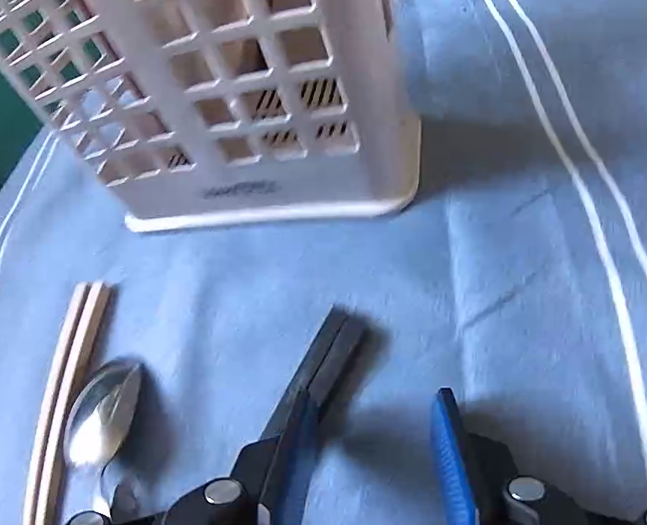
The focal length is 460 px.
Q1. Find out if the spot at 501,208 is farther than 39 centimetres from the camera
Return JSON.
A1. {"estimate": false}

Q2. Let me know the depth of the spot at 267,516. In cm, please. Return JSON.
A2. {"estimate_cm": 7.1}

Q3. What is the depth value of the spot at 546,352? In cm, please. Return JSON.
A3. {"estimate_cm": 12.5}

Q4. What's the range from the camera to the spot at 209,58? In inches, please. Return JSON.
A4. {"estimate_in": 4.8}

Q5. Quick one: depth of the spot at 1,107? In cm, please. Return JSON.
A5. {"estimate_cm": 54.7}

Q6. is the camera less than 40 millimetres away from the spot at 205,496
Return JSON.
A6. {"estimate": false}

